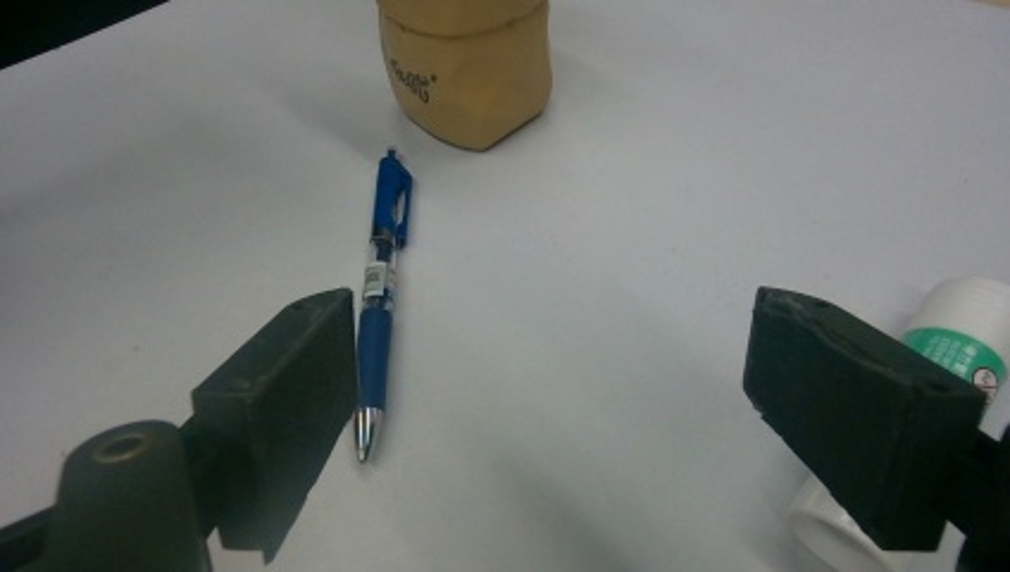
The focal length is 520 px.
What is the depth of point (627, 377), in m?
0.17
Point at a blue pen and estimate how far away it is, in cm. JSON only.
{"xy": [394, 184], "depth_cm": 22.8}
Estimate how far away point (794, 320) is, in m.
0.08
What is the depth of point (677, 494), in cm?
14.8
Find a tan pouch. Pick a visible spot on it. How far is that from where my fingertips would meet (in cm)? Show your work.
Where the fingertips would meet: at (544, 315), depth ≈ 11.2 cm
Tan pouch: at (465, 46), depth ≈ 20.6 cm
Ahead = object depth − fingertip depth = 20.6 − 11.2 = 9.4 cm
Right of the fingertips ≈ -2.4 cm
Down from the fingertips ≈ -10.2 cm
Distance = √(ahead² + right² + down²) = √(9.4² + (-2.4)² + (-10.2)²) = 14.1 cm
